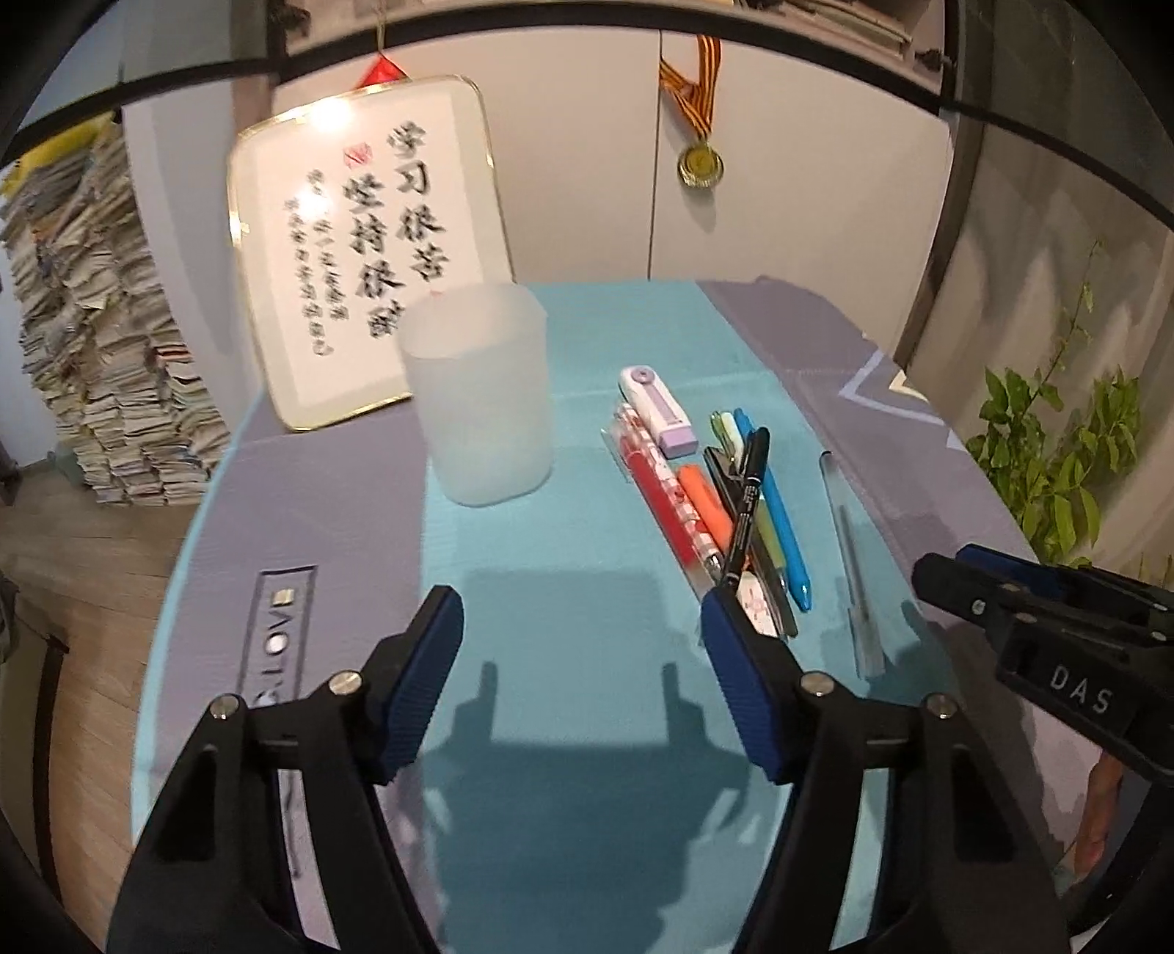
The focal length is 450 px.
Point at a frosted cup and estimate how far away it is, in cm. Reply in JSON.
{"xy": [470, 346], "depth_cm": 17.5}
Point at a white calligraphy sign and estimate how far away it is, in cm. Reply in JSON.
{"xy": [365, 207], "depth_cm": 23.9}
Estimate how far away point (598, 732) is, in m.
0.16
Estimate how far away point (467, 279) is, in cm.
28.6
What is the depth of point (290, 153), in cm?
19.9
